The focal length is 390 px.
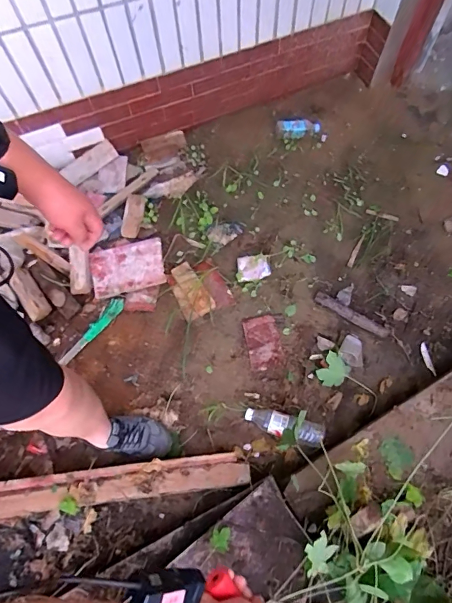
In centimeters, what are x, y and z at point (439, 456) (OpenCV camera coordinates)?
(53.2, 38.6, 94.8)

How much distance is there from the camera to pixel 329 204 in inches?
55.74

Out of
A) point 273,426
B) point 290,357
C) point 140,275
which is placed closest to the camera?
point 273,426

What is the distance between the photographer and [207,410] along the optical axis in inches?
44.54

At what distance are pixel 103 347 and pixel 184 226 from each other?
19.11 inches

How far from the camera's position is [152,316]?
1272mm

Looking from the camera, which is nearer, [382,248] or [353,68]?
[382,248]

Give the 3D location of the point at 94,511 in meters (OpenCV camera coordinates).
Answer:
(-0.336, 0.542, 1.042)

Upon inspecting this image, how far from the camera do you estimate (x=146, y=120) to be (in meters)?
1.450

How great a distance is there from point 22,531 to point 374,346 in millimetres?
1087

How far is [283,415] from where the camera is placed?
1071mm

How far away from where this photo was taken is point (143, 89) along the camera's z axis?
1.358 metres

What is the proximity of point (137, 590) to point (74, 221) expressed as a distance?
0.461 metres

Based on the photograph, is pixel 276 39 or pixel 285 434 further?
pixel 276 39

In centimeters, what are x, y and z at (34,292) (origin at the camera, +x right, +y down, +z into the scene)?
(-58.3, -2.9, 125.9)

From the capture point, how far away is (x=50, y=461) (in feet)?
3.680

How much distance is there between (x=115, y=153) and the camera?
4.855 ft

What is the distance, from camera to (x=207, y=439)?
1.109m

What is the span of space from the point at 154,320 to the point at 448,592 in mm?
1005

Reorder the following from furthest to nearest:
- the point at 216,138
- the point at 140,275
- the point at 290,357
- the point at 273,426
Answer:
the point at 216,138, the point at 140,275, the point at 290,357, the point at 273,426

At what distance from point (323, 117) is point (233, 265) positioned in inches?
31.11

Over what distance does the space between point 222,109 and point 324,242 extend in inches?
26.09

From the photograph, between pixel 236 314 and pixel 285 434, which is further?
pixel 236 314
